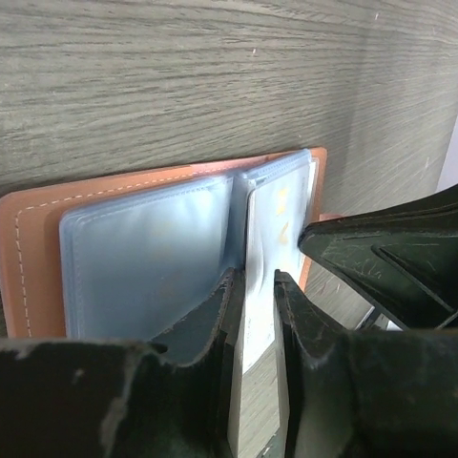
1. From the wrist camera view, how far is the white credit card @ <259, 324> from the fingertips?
0.043 m
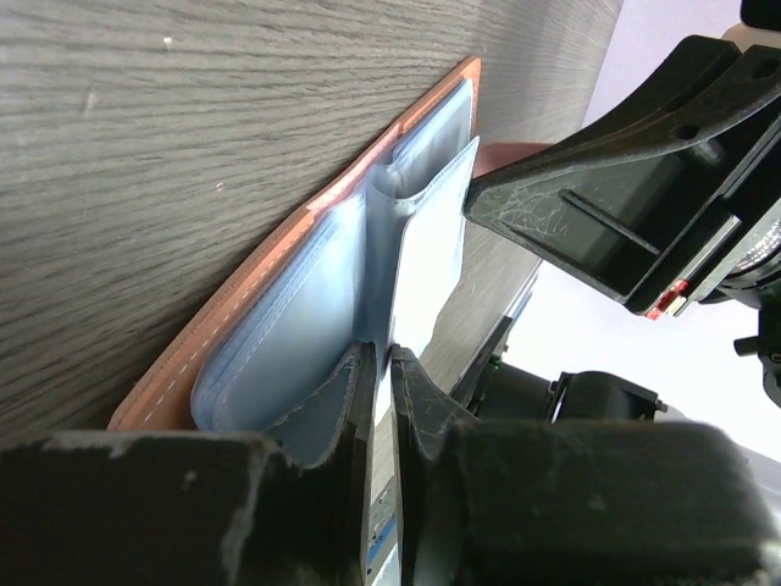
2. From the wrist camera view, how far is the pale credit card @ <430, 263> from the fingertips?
0.037 m
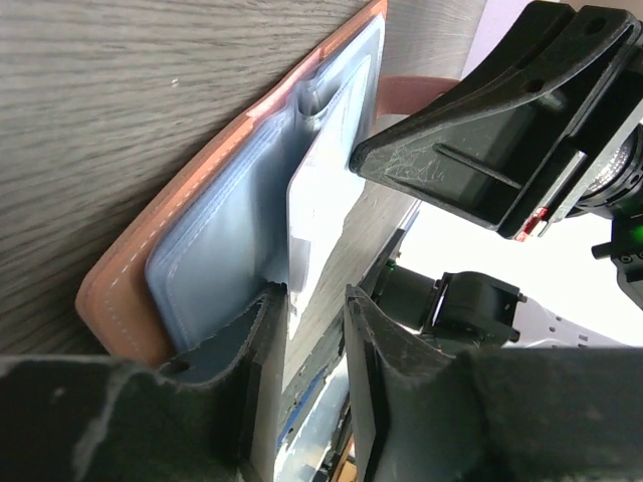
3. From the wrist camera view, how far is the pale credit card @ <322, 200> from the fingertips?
0.034 m
